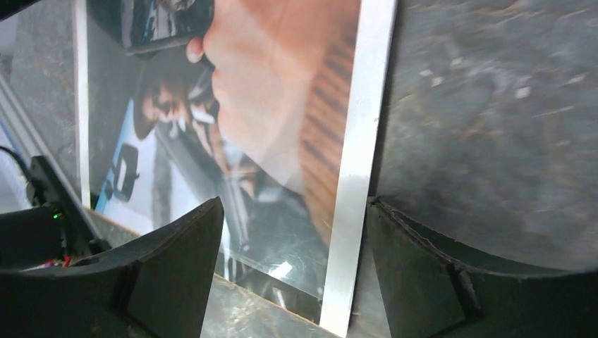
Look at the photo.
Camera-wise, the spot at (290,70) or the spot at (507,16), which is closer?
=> the spot at (507,16)
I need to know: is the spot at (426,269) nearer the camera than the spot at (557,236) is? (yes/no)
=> yes
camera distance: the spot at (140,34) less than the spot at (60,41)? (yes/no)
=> yes
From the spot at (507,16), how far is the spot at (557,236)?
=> approx. 8.6 cm
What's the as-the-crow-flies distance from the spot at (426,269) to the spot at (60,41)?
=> approx. 40.2 cm
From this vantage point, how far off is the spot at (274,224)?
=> approx. 18.4 cm
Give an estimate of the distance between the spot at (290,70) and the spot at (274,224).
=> approx. 9.0 cm
